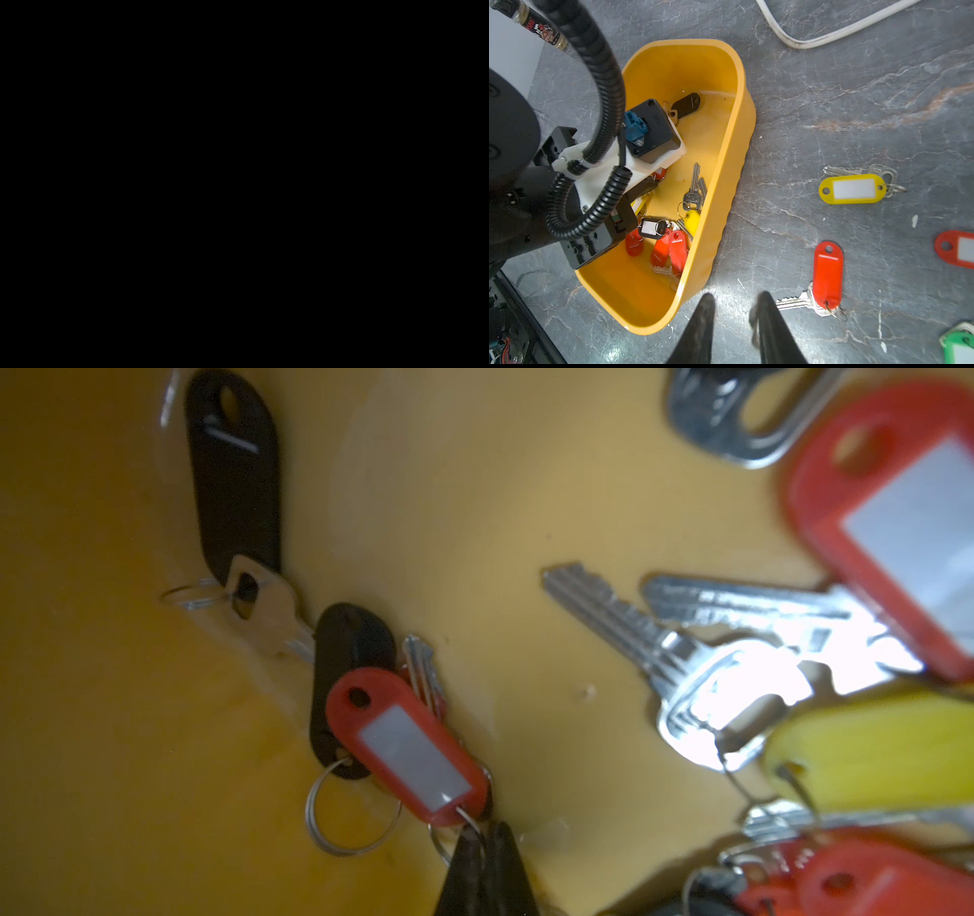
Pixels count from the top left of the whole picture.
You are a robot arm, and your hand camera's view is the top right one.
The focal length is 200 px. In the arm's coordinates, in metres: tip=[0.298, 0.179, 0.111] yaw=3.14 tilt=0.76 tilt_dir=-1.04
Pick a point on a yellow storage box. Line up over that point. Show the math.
Yellow storage box: at (718, 195)
Going straight down, the gripper lands at: (785, 259)
Offset right in the picture ≈ -0.043 m
Offset up in the picture ≈ 0.051 m
Picture right, in the arm's axes = (cos(yaw), sin(yaw)) = (cos(3.14), sin(3.14)) = (-1.000, 0.002)
Picture up, in the arm's axes = (-sin(yaw), cos(yaw)) = (-0.002, -1.000)
Move = offset right × picture right + offset up × picture up = -0.043 × (-1.000, 0.002) + 0.051 × (-0.002, -1.000) = (0.043, -0.051) m
Goal = tip + move = (0.298, 0.179) + (0.043, -0.051) = (0.341, 0.128) m
Distance to move = √(0.043² + (-0.051)²) = 0.067 m
Lined up before moving (within 0.02 m)? 0.067 ≥ 0.02, so no
